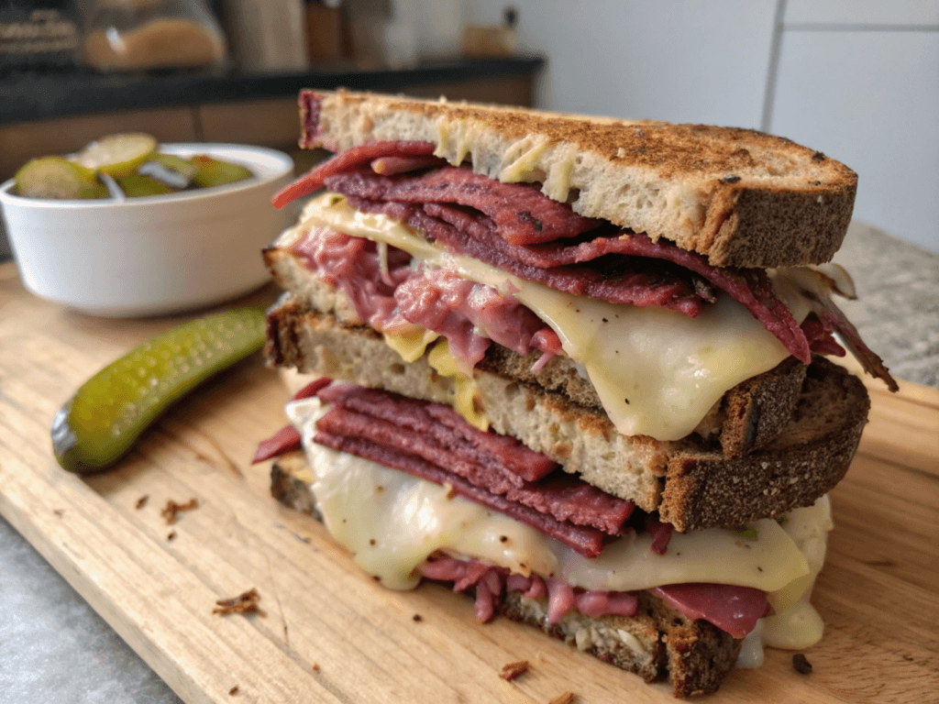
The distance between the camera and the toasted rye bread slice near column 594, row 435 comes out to 20.7 cm.
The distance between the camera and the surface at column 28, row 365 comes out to 31.2 cm.
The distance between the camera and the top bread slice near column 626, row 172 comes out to 19.2 cm.
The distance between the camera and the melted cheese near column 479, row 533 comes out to 22.1 cm.
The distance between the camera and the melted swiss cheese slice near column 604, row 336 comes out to 19.9 cm.
